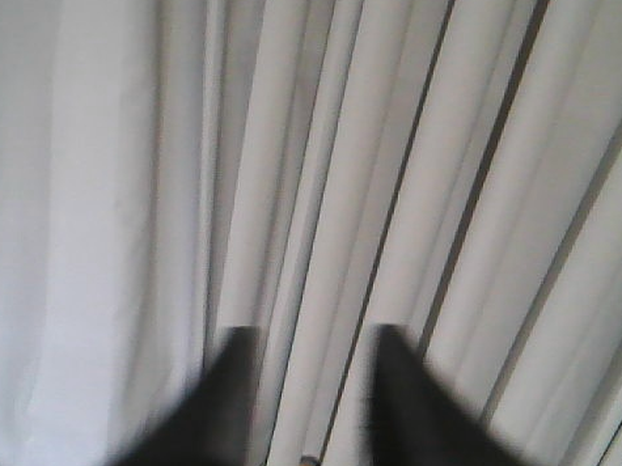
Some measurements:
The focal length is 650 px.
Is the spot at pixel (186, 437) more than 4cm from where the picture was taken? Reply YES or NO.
YES
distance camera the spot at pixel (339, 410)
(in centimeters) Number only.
113.2
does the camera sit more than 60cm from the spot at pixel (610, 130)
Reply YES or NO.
YES
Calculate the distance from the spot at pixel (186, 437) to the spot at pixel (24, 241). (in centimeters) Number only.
96.8
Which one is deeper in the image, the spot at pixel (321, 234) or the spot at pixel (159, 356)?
spot at pixel (159, 356)
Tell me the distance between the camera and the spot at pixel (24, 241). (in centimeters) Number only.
96.8
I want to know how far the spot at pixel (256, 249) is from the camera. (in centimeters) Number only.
102.5
